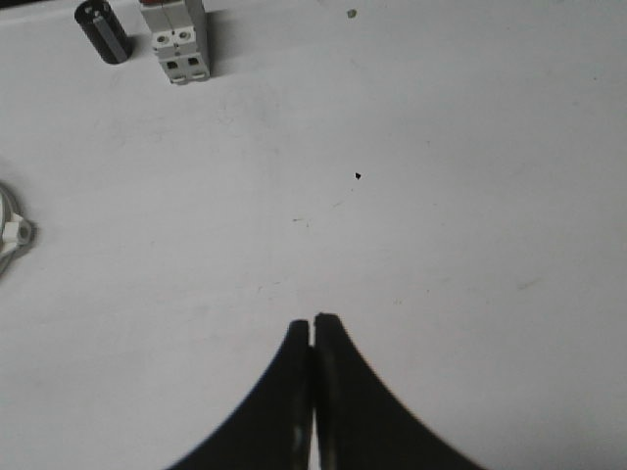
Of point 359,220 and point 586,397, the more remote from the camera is point 359,220.
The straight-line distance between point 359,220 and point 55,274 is 0.22 m.
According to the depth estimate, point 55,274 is 0.35 m from the camera.
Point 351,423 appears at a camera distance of 0.07 m.
